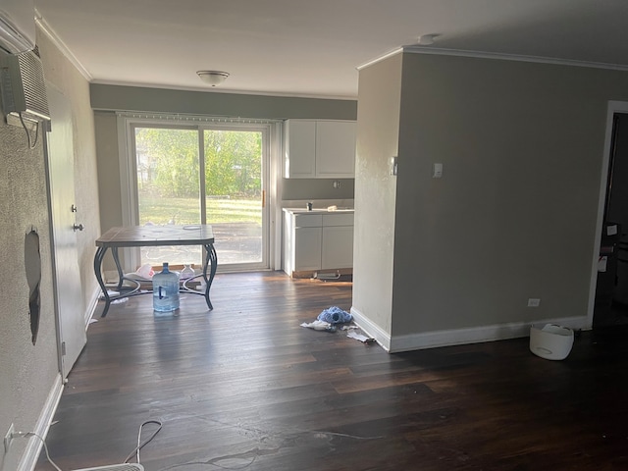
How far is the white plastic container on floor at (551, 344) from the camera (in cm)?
333.6
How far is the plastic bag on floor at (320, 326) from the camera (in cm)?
390.8
